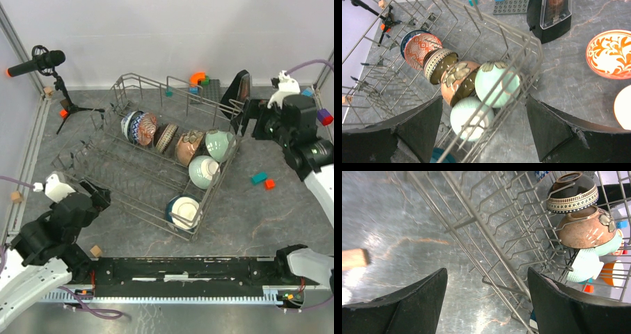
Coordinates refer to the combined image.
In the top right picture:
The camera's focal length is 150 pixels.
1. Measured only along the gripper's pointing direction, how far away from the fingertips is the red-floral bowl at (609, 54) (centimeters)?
19.7 centimeters ahead.
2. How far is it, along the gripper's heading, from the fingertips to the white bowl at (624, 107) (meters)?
About 0.065 meters.
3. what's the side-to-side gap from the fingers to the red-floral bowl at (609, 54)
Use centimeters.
Something like 30.5 centimeters to the right.
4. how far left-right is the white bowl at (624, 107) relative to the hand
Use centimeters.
28.1 centimeters to the right, approximately.
